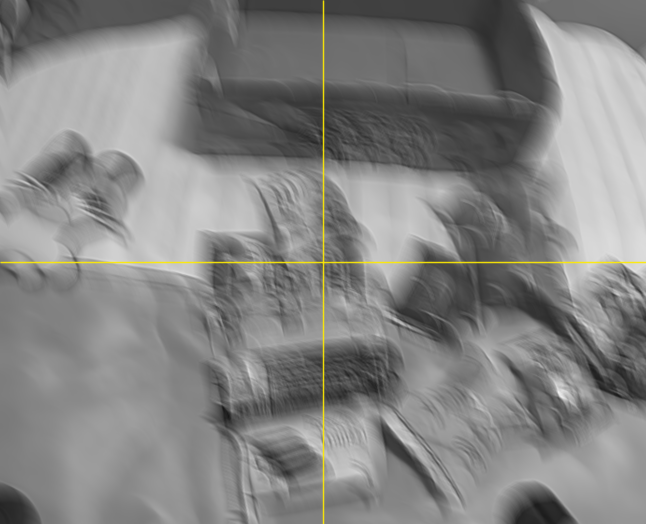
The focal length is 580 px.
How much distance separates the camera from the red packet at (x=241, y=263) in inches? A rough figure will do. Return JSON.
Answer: {"answer_in": 17}
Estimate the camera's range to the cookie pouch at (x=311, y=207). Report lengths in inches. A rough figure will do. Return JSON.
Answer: {"answer_in": 17}
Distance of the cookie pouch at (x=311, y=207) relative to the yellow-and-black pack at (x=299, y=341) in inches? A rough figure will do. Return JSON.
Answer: {"answer_in": 4}
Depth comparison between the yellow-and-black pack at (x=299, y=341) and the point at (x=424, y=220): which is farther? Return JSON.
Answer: {"answer": "point at (x=424, y=220)"}
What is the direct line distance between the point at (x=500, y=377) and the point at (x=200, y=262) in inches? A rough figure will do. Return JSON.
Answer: {"answer_in": 9}
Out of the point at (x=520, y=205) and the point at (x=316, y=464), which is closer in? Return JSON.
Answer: {"answer": "point at (x=316, y=464)"}
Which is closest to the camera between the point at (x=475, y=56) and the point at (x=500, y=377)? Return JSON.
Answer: {"answer": "point at (x=500, y=377)"}
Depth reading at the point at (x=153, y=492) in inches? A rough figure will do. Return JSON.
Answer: {"answer_in": 14}
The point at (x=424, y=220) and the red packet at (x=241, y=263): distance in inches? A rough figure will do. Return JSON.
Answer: {"answer_in": 6}
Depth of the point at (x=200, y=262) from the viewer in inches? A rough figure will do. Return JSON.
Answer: {"answer_in": 17}
